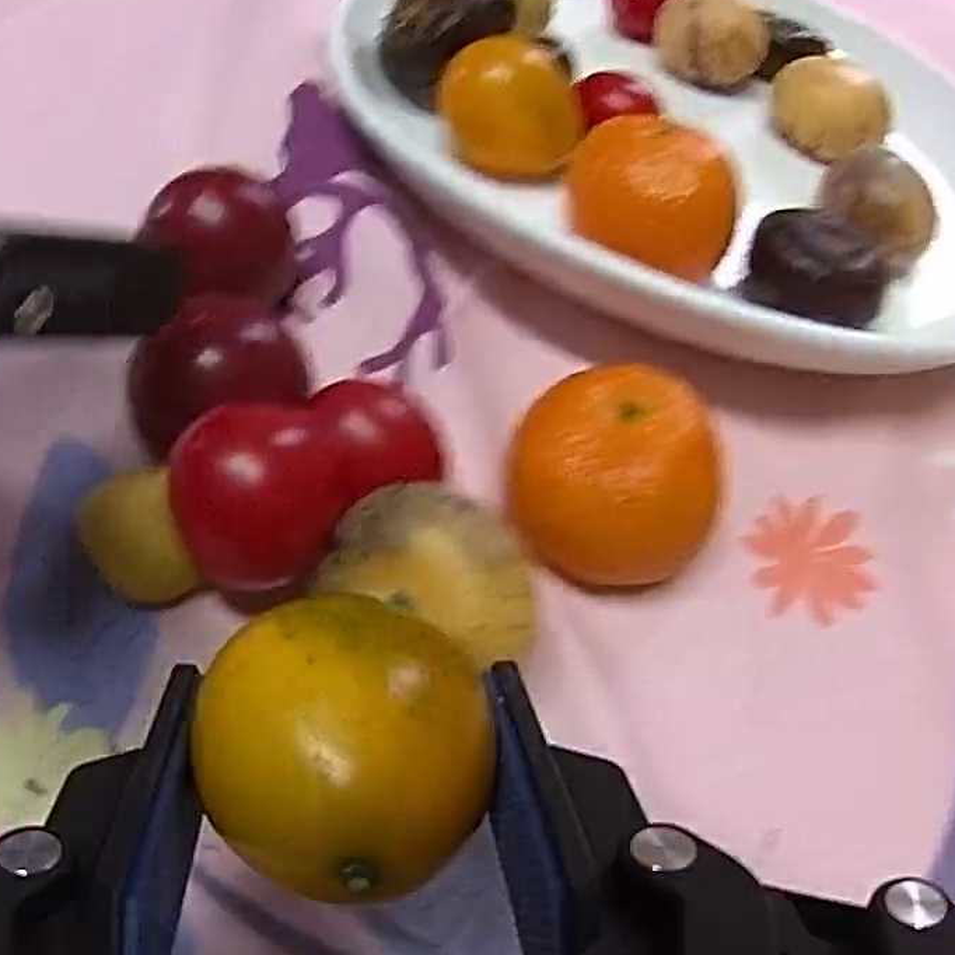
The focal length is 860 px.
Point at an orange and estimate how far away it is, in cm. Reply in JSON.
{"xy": [614, 462], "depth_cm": 15.2}
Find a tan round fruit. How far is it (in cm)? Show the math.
Position in the image: (427, 551)
Edge pixels: (342, 520), (535, 612)
Apparent span = sqrt((535 - 342)^2 + (612 - 520)^2) = 214 px
Physical span ≈ 3.6 cm
Distance from the camera = focal length * physical span / apparent span = 860 * 3.6 / 214 = 14.5 cm
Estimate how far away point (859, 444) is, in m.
0.190
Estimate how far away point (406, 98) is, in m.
0.250
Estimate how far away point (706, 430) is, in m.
0.155
